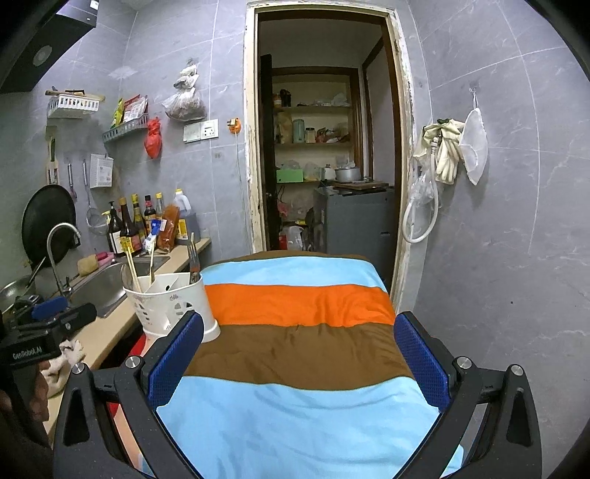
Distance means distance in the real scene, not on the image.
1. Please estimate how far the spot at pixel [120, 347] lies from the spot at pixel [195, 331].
50.7 centimeters
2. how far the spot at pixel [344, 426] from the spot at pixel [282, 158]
227.2 centimeters
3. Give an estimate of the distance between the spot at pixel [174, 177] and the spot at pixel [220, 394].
96.9 centimeters
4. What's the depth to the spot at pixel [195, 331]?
9.7 centimeters
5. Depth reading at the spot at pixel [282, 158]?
217.6 centimeters
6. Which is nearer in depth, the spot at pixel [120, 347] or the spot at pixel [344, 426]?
the spot at pixel [344, 426]
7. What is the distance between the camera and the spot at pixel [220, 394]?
27.4 centimeters
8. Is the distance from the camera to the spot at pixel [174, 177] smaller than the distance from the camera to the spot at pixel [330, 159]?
yes
